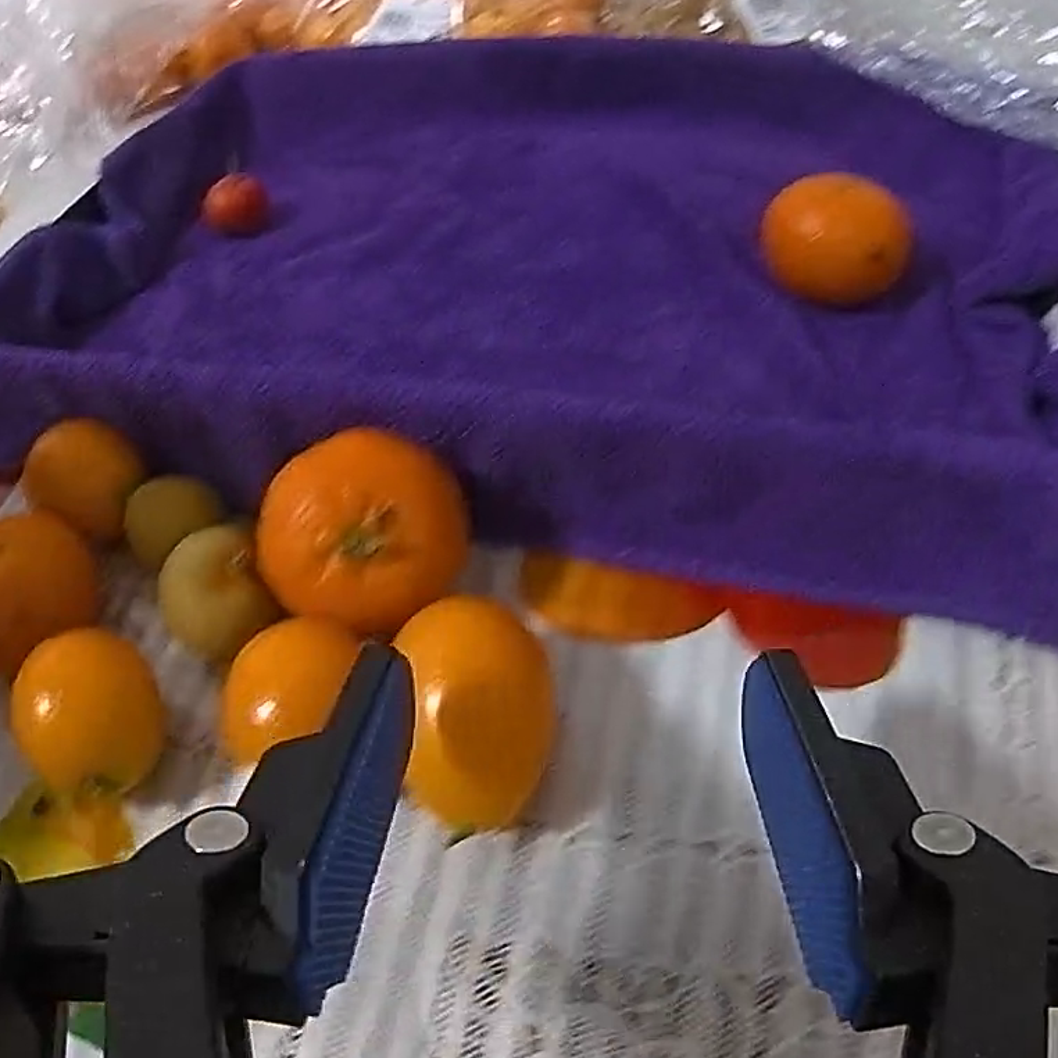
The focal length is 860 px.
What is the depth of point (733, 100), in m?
0.30
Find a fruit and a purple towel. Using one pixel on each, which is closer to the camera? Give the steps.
Fruit: pixel (361, 524), depth ≈ 15.6 cm
Purple towel: pixel (507, 260), depth ≈ 26.0 cm
Depths: 15.6 < 26.0
Closer to the camera: fruit
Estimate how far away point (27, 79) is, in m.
0.35
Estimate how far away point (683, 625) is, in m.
0.17
